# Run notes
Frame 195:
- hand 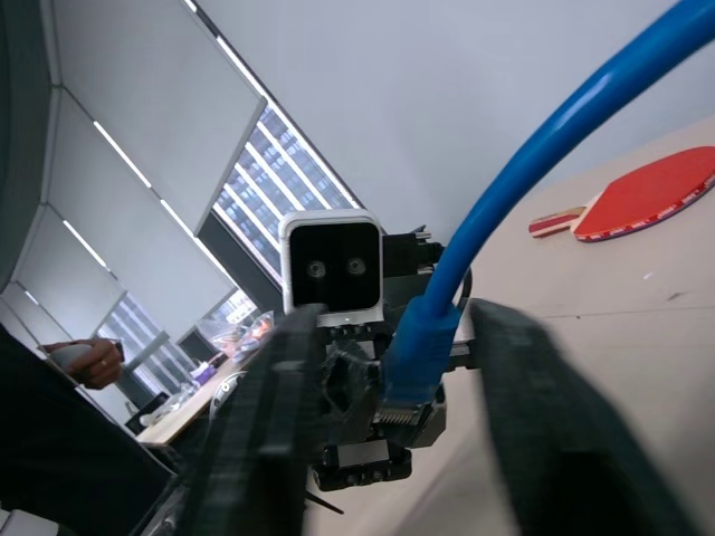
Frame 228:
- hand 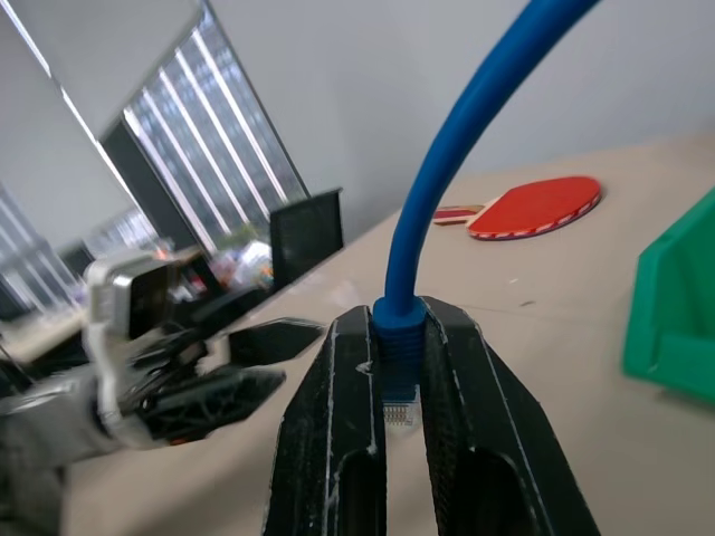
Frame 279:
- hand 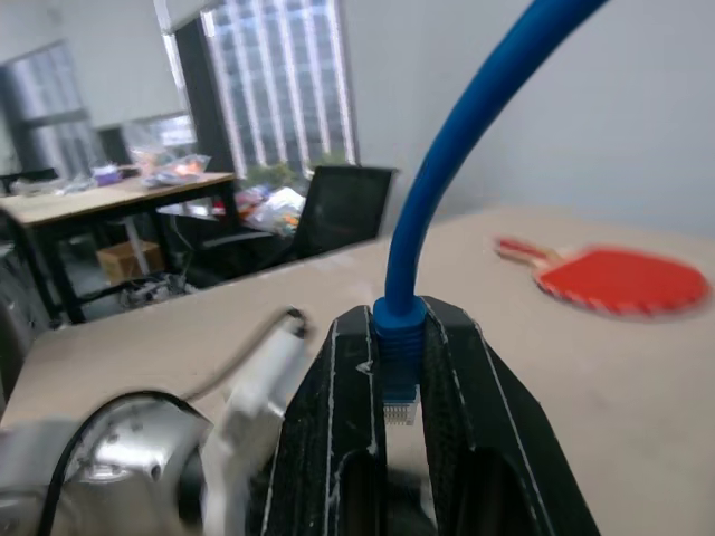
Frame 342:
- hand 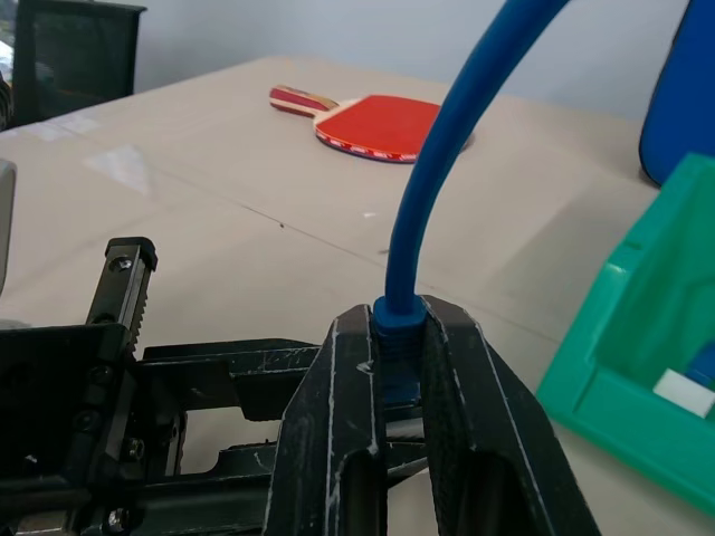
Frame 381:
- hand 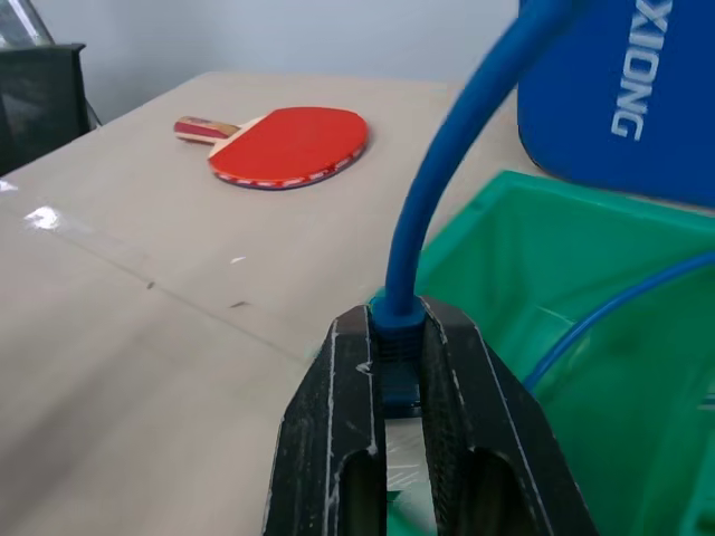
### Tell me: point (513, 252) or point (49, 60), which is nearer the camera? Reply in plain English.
Of point (49, 60) and point (513, 252), the one nearer the lens is point (513, 252).

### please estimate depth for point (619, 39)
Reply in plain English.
Point (619, 39) appears at a camera distance of 23.2 cm.

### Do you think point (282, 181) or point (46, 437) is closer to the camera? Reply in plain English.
For point (282, 181) versus point (46, 437), closer to the camera is point (46, 437).

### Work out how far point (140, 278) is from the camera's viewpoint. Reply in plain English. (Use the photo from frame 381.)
The depth of point (140, 278) is 33.3 cm.

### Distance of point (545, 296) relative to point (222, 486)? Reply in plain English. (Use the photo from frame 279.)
From point (222, 486) to point (545, 296) it is 38.8 cm.

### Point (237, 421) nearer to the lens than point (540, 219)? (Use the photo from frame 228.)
Yes

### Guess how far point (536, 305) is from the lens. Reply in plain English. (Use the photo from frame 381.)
From the lens, point (536, 305) is about 21.5 cm away.

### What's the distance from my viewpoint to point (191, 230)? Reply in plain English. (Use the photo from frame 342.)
From the lens, point (191, 230) is about 31.4 cm away.

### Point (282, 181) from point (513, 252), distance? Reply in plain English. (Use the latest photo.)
The distance from point (282, 181) to point (513, 252) is 24.1 cm.

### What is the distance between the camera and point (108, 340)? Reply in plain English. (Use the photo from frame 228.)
Relative to the camera, point (108, 340) sits at a depth of 25.5 cm.

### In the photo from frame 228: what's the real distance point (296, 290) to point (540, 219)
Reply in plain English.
The 3D distance between point (296, 290) and point (540, 219) comes to 38.1 cm.

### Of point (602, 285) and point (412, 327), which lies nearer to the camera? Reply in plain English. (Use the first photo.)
Point (602, 285) and point (412, 327) differ in depth, and the closer of them is point (412, 327).

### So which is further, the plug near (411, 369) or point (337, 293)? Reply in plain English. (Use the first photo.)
Of the plug near (411, 369) and point (337, 293), the camera is farther from point (337, 293).

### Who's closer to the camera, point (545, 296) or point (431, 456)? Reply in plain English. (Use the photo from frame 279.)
Of point (545, 296) and point (431, 456), nearest the camera position is point (431, 456).

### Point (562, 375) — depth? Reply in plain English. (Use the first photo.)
The distance from the camera to point (562, 375) is 7.2 cm.

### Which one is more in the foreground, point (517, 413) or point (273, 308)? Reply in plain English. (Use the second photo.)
Of point (517, 413) and point (273, 308), nearest the camera position is point (517, 413).

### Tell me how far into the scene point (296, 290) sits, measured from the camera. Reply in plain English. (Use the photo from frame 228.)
Along the camera's viewing axis, point (296, 290) is 71.0 cm out.

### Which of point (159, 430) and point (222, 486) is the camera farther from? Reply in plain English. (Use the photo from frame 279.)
Of point (159, 430) and point (222, 486), the one farther from the camera is point (159, 430).

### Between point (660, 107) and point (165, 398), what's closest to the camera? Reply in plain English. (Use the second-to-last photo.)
The nearer to the camera, of point (660, 107) and point (165, 398), is point (165, 398).

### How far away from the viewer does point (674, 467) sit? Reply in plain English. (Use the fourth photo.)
By my estimate, point (674, 467) is 13.7 cm from the camera.

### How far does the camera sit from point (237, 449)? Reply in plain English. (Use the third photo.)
Point (237, 449) sits 18.1 cm from the camera.

